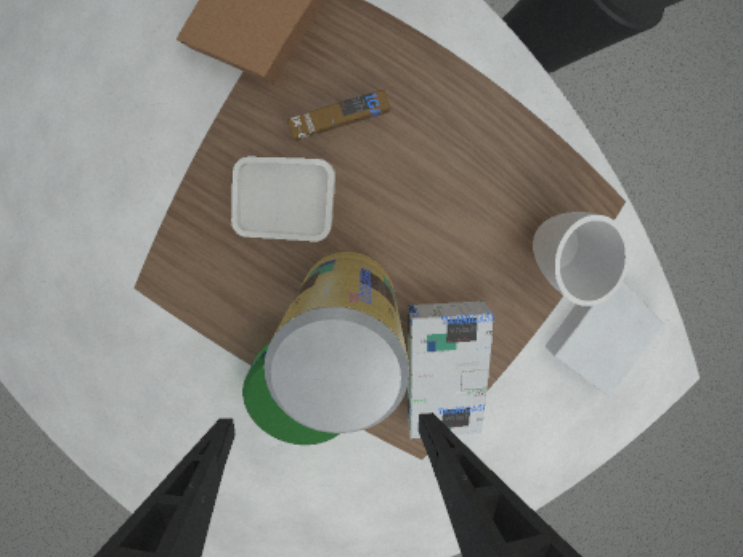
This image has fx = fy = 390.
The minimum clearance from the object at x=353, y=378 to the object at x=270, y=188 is 13 millimeters.
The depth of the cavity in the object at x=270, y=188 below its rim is 8 millimeters.
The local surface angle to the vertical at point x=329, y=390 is 90°.
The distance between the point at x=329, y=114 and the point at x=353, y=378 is 162 millimeters.
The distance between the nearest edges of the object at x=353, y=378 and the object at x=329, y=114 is 82 millimeters.
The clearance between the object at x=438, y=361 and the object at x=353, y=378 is 11 millimeters.
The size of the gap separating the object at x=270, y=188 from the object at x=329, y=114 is 12 millimeters.
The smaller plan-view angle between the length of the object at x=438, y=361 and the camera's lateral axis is 87°.
